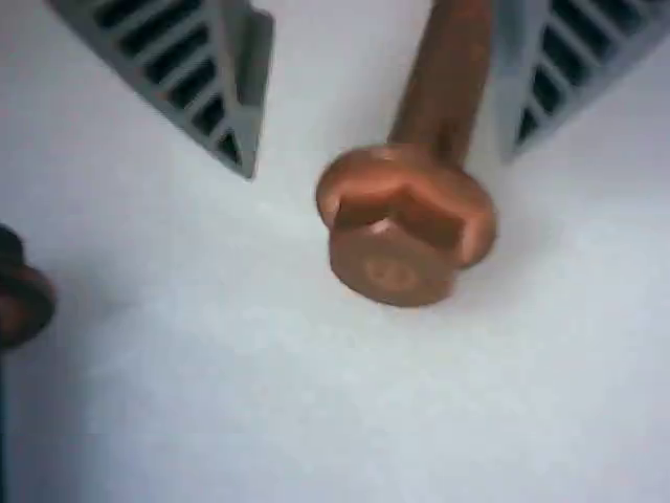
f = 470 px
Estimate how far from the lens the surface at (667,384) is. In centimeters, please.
18.1
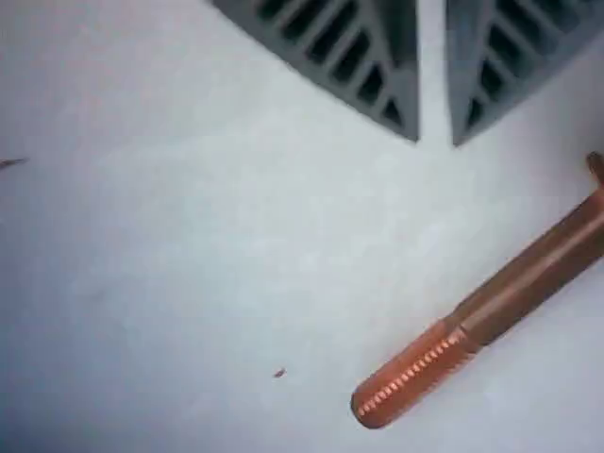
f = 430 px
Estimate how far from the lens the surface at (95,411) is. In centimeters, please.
14.1
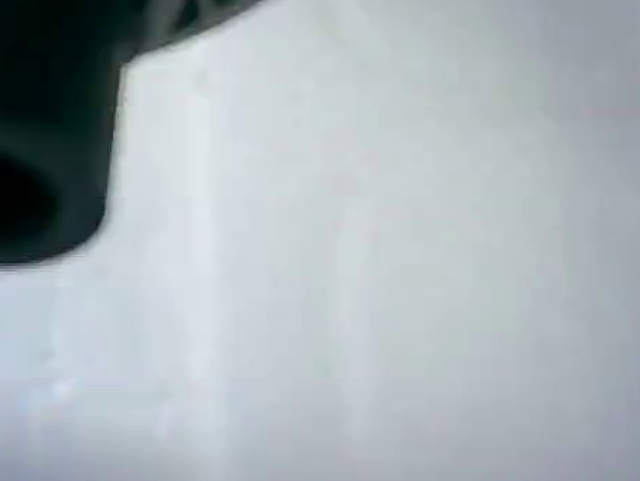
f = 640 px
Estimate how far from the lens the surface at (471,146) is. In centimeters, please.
17.3
